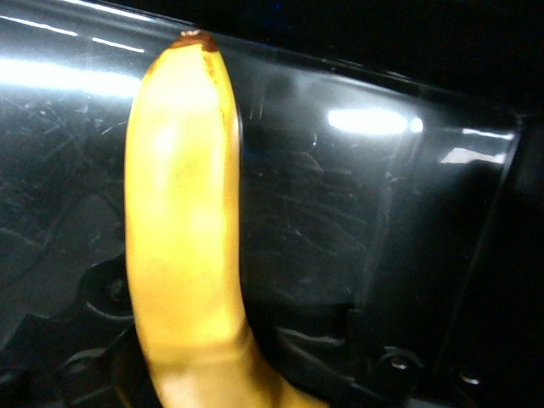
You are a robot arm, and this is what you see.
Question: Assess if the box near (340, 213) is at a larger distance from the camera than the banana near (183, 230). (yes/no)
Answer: Yes

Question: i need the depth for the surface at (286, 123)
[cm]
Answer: The surface at (286, 123) sits about 13 cm away.

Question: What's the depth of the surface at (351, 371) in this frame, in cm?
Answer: About 14 cm.

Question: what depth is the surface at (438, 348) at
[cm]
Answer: Looks like 15 cm.

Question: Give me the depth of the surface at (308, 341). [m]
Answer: The camera is 0.15 m from the surface at (308, 341).

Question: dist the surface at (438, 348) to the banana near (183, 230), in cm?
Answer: 13 cm or so.

